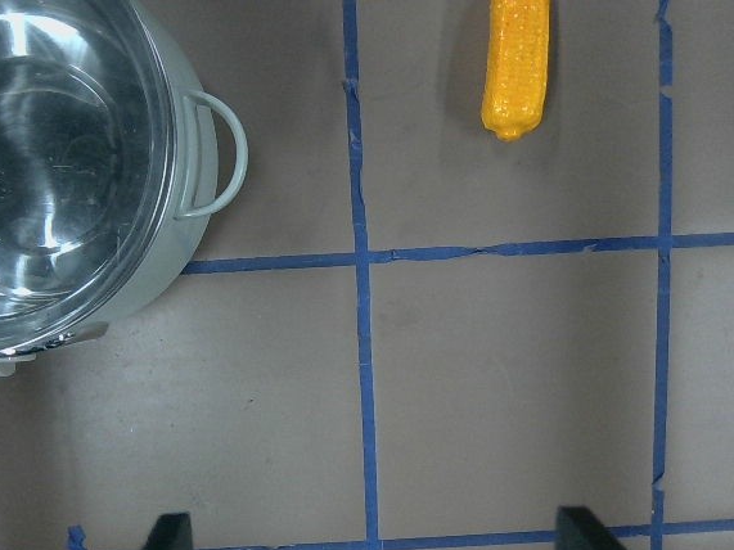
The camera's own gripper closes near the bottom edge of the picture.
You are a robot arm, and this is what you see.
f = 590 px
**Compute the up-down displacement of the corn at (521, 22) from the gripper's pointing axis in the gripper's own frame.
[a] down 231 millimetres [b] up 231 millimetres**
b

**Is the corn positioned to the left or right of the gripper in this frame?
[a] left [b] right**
b

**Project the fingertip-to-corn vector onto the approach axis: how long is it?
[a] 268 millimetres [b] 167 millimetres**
a

